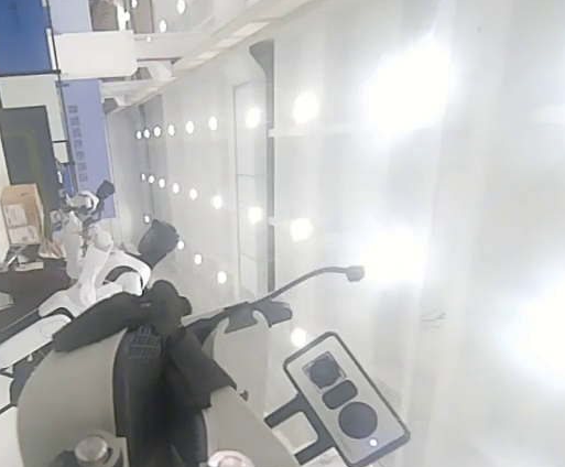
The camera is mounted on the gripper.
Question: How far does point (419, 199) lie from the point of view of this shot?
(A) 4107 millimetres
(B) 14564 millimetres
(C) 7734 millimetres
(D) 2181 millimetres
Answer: A

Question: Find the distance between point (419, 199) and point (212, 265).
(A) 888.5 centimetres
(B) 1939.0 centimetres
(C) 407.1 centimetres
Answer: C

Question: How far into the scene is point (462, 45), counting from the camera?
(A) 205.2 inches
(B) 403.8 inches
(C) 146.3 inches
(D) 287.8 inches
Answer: C

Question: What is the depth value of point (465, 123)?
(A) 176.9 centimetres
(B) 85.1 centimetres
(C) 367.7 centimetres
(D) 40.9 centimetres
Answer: C

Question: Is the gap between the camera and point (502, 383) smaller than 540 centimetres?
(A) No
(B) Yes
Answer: B

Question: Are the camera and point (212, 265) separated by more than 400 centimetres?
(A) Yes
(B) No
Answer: A

